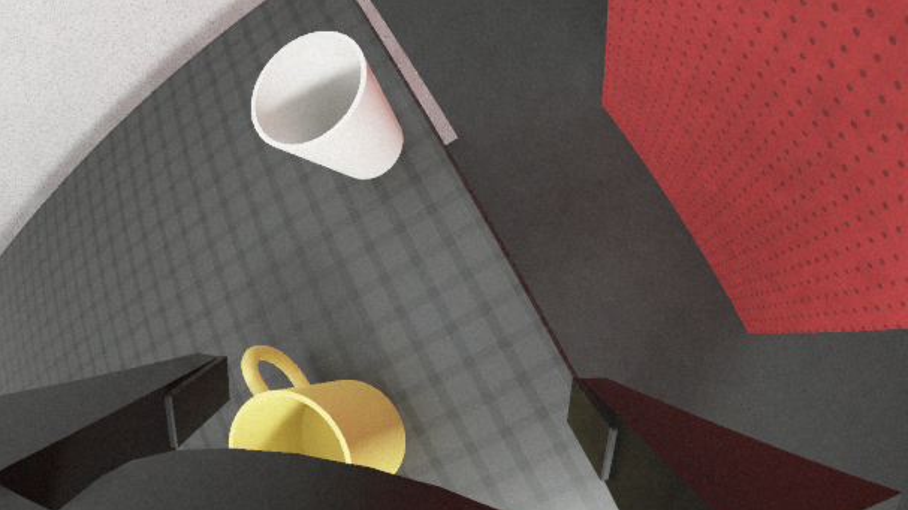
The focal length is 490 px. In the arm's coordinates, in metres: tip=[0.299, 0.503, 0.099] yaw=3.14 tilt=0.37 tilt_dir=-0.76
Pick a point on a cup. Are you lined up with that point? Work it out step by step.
Cup: at (320, 100)
Where the gripper would land: (499, 358)
Offset right in the image ≈ -0.122 m
Offset up in the image ≈ 0.168 m
Image right, in the arm's axes = (cos(yaw), sin(yaw)) = (cos(3.14), sin(3.14)) = (-1.000, 0.002)
Image up, in the arm's axes = (-sin(yaw), cos(yaw)) = (-0.002, -1.000)
Move = offset right × image right + offset up × image up = -0.122 × (-1.000, 0.002) + 0.168 × (-0.002, -1.000) = (0.122, -0.168) m
New position = tip + move = (0.299, 0.503) + (0.122, -0.168) = (0.421, 0.335) m
Length of the move = √(0.122² + (-0.168)²) = 0.208 m
Lined up (within 0.02 m)? 0.208 ≥ 0.02, so no
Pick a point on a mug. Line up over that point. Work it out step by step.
Mug: at (305, 429)
Where the gripper would land: (499, 358)
Offset right in the image ≈ -0.133 m
Offset up in the image ≈ -0.063 m
Image right, in the arm's axes = (cos(yaw), sin(yaw)) = (cos(3.14), sin(3.14)) = (-1.000, 0.002)
Image up, in the arm's axes = (-sin(yaw), cos(yaw)) = (-0.002, -1.000)
Move = offset right × image right + offset up × image up = -0.133 × (-1.000, 0.002) + (-0.063) × (-0.002, -1.000) = (0.133, 0.063) m
New position = tip + move = (0.299, 0.503) + (0.133, 0.063) = (0.432, 0.566) m
Length of the move = √(0.133² + 0.063²) = 0.147 m
Lined up already (within 0.02 m)? 0.147 ≥ 0.02, so no
